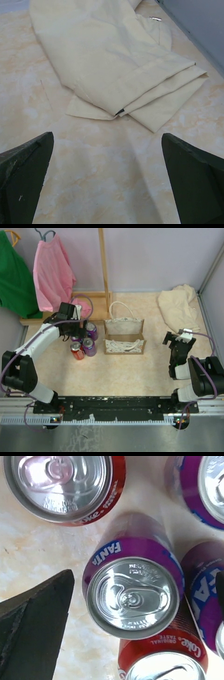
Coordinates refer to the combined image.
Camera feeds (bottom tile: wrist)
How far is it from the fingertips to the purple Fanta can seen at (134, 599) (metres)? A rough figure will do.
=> About 0.02 m.
